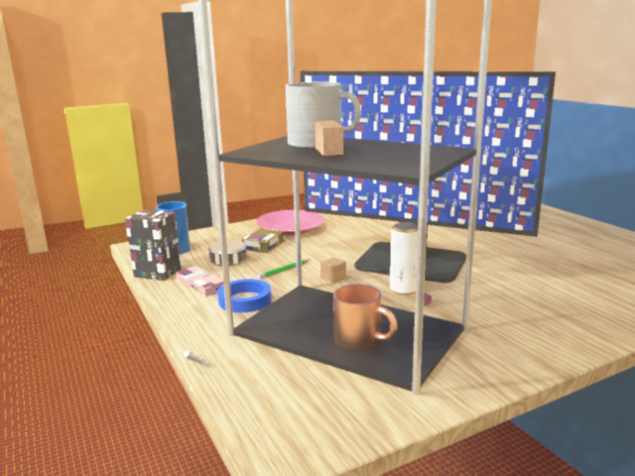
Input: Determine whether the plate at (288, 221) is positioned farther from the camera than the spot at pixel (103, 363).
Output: no
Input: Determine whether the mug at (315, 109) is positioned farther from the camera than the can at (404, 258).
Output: no
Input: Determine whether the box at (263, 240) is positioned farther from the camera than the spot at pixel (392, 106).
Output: yes
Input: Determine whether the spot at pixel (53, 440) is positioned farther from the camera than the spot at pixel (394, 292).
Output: yes
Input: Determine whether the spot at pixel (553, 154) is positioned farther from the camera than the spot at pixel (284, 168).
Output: yes
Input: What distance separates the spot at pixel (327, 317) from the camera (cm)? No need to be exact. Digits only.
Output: 102
